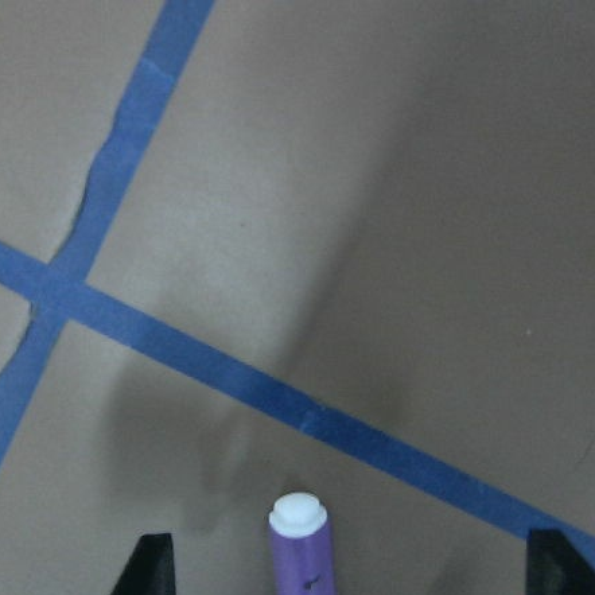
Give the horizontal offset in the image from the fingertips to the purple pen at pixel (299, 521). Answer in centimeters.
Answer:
Best guess: 1.2 centimeters to the left.
